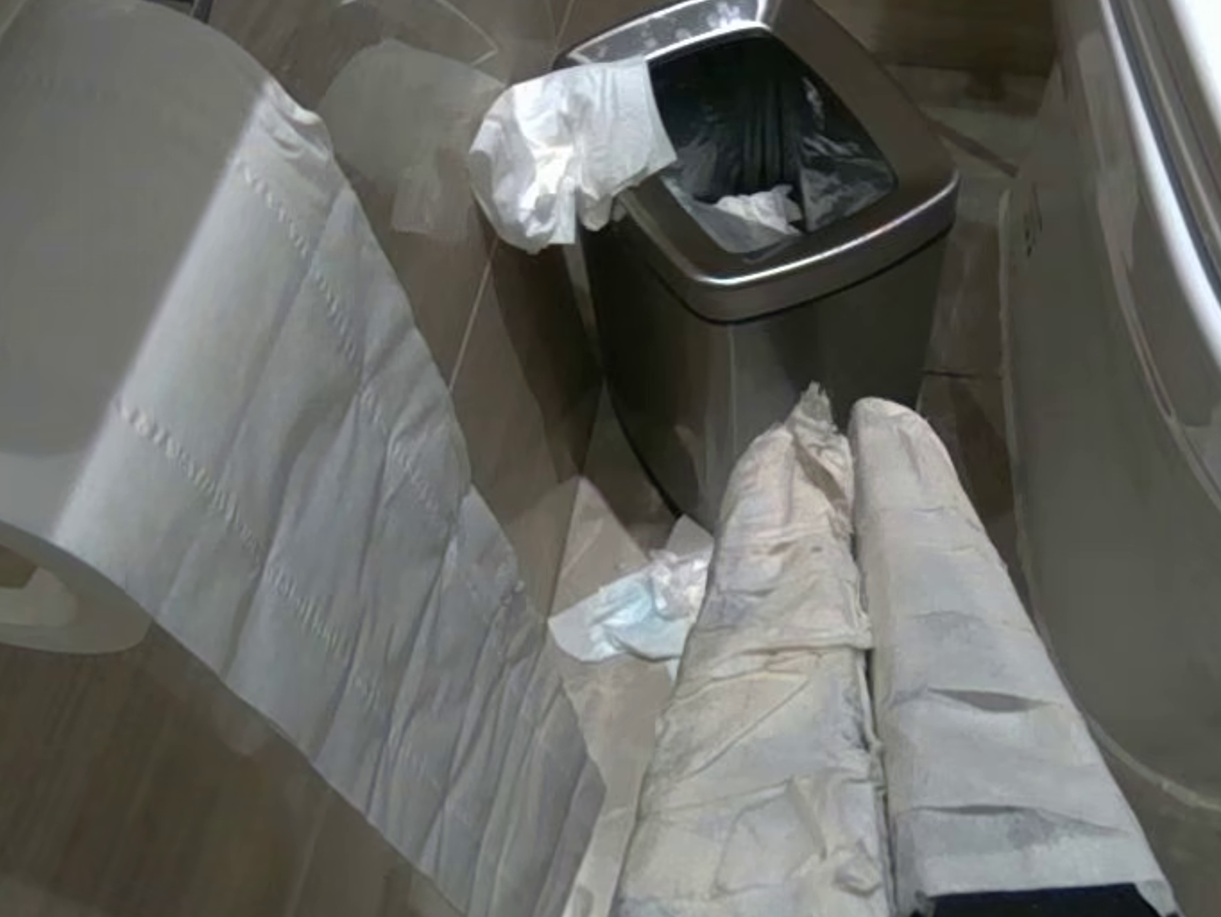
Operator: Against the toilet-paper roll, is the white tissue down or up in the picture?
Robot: up
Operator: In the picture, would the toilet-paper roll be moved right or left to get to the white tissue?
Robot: right
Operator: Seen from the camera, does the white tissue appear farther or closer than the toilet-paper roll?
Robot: farther
